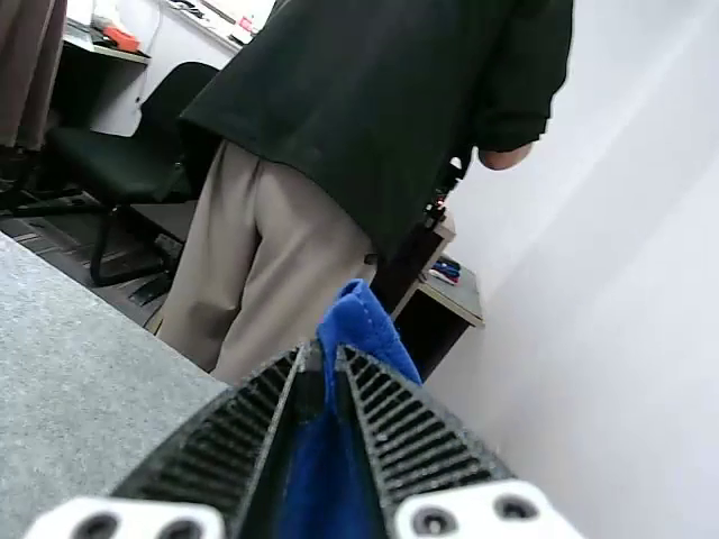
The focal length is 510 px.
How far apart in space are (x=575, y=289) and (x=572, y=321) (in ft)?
0.235

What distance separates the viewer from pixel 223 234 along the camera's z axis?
767mm

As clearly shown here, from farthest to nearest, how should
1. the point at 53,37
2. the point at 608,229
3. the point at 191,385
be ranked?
the point at 53,37
the point at 608,229
the point at 191,385

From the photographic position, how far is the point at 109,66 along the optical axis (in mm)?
2092

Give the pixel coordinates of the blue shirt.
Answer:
(358,319)

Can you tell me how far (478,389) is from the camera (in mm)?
1416

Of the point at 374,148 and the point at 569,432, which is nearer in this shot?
the point at 374,148

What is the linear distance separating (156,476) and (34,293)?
65.6 cm

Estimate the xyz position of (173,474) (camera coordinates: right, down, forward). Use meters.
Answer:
(-0.028, 0.034, 0.083)

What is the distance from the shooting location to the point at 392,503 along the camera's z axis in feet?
0.254

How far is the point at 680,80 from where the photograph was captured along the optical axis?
3.262 feet

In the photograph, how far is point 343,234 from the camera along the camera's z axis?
0.708m

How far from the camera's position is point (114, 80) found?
210.7 centimetres

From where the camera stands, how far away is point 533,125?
2.383ft

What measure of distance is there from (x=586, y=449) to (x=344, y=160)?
0.787 meters

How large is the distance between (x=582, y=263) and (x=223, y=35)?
156.0 centimetres

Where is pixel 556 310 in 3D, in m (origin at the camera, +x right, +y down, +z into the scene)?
(0.478, 0.109, 1.168)

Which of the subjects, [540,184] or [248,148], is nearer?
[248,148]
